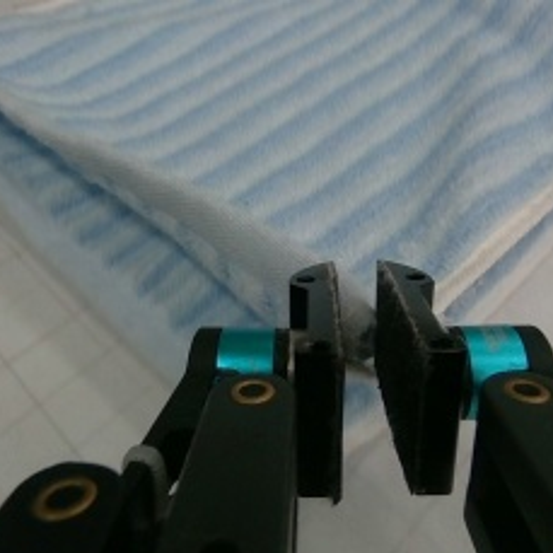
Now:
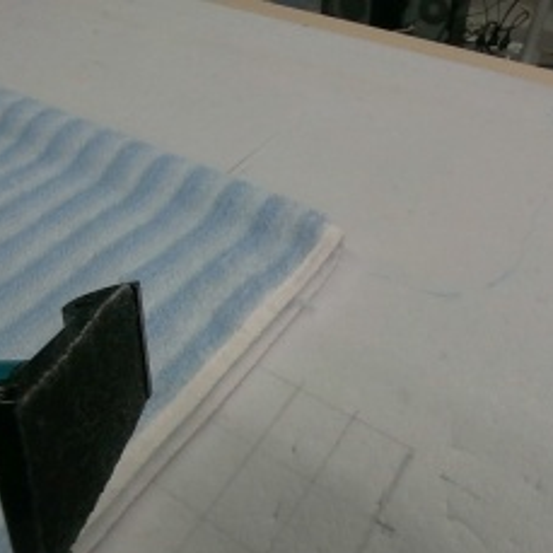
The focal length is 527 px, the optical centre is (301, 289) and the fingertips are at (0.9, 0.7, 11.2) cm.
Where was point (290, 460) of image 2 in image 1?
out of view
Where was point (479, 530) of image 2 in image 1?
out of view
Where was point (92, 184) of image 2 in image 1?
[453, 10]
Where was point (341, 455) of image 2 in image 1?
out of view
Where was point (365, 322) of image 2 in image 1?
out of view
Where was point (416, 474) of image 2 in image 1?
out of view
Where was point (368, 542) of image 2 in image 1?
out of view
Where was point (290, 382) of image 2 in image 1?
out of view
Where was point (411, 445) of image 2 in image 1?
out of view
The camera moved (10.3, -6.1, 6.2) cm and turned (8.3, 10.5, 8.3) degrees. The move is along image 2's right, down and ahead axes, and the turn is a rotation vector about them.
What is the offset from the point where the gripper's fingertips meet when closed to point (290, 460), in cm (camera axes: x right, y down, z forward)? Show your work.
Match in image 1: out of view, so can't triangulate
Depth ≈ 15.1 cm
Right of the camera = (x − centre x) × depth / focal length = (290 − 301) × 15.1 / 527 = -0.3 cm
Down from the camera = (y − centre y) × depth / focal length = (460 − 289) × 15.1 / 527 = 4.9 cm
From the fingertips = (right, down, depth) − fingertips = (-0.3, 4.9, 15.1) − (0.9, 0.7, 11.2) = (-1.2, 4.2, 3.9) cm
Is that point where the fingertips would close? no
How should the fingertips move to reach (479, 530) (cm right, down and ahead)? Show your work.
Match in image 1: out of view, so can't triangulate
Depth ≈ 13.8 cm
Right of the camera = (x − centre x) × depth / focal length = (479 − 301) × 13.8 / 527 = 4.7 cm
Down from the camera = (y − centre y) × depth / focal length = (530 − 289) × 13.8 / 527 = 6.3 cm
From the fingertips = (right, down, depth) − fingertips = (4.7, 6.3, 13.8) − (0.9, 0.7, 11.2) = (3.8, 5.6, 2.6) cm
Is that point where the fingertips would close? no
